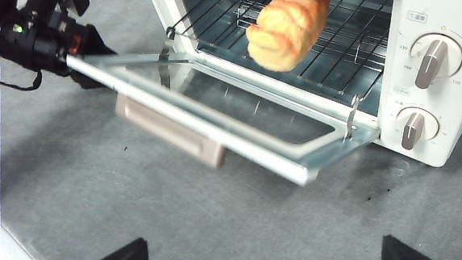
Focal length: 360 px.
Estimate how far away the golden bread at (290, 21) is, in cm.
36.0
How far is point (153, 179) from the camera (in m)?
0.43
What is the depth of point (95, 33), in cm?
46.3
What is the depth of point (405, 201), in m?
0.37
